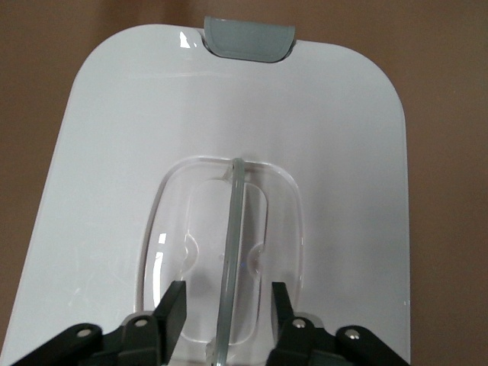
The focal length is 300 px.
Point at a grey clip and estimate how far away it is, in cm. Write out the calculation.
Location: (238, 40)
Opposite edges: (205, 36), (291, 45)
Size in the image = sqrt((291 - 205)**2 + (45 - 36)**2) = 86 px
Actual size ~ 6.3 cm
Distance from the camera = focal length * actual size / size in the image = 300 * 6.3 / 86 = 22.0 cm
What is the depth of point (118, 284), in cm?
17.4
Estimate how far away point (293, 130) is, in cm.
20.1
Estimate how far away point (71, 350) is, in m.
0.098
